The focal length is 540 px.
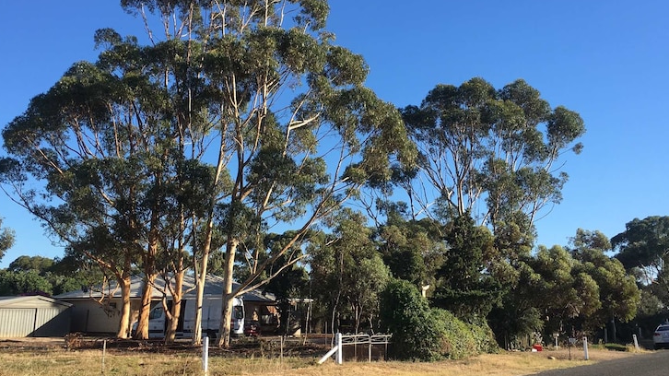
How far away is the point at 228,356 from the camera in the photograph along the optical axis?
1832 cm

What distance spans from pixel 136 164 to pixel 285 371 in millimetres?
12632

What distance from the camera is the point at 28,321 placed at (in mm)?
34659

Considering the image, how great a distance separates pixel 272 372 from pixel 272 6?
1935cm

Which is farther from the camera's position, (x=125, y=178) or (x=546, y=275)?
(x=546, y=275)

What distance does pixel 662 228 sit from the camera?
58854 mm

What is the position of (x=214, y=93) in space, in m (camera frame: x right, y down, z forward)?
(-5.62, -4.42, 25.04)

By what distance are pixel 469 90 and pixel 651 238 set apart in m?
34.7

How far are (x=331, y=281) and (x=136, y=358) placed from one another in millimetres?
11407

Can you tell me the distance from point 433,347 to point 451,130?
22254 mm

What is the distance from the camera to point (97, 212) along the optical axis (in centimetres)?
2440

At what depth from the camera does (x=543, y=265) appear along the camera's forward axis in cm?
3045

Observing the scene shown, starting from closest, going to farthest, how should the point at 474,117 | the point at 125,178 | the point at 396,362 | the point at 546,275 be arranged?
the point at 396,362, the point at 125,178, the point at 546,275, the point at 474,117

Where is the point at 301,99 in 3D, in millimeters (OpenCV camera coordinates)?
(-1561, -4247, 25528)

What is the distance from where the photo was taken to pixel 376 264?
83.0 ft

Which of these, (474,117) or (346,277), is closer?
(346,277)

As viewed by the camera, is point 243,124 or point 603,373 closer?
point 603,373

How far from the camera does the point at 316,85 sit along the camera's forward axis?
23.9 metres

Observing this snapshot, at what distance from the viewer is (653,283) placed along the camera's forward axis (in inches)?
2236

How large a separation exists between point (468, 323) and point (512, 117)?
18709 mm

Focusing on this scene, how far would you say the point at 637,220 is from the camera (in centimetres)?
6640

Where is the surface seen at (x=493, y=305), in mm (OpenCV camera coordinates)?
(7816, 5771, 26429)

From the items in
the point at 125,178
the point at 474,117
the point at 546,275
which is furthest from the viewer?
the point at 474,117
